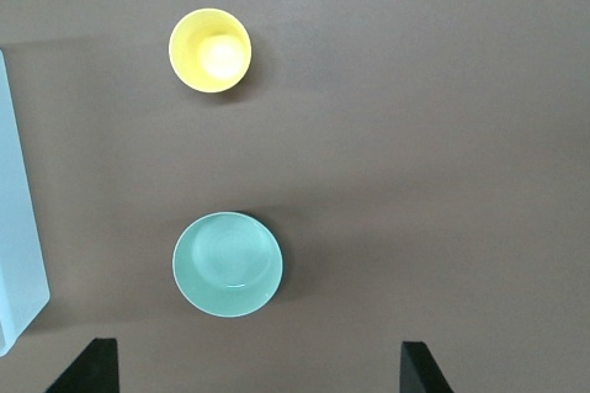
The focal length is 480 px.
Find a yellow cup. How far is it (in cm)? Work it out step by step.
Position in the image: (210, 51)
Edge pixels: (210, 9), (210, 91)
Apparent span = 91 - 9 = 82 px
Actual span ≈ 8.2 cm
Distance from the camera = focal length * actual span / apparent span = 480 * 8.2 / 82 = 48.0 cm
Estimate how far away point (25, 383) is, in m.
0.59
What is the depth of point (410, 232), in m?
0.56
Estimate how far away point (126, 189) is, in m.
0.55
